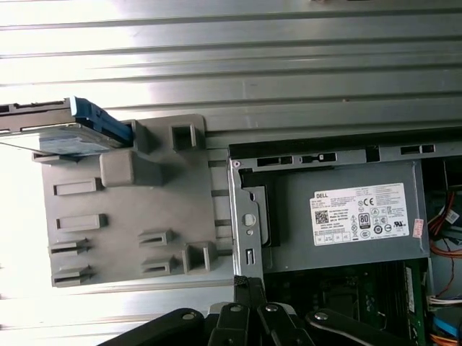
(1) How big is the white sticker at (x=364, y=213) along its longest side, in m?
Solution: 0.077 m
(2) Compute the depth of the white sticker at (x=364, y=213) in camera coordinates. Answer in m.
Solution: 0.226 m
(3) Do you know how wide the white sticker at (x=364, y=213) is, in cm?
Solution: 4.2 cm
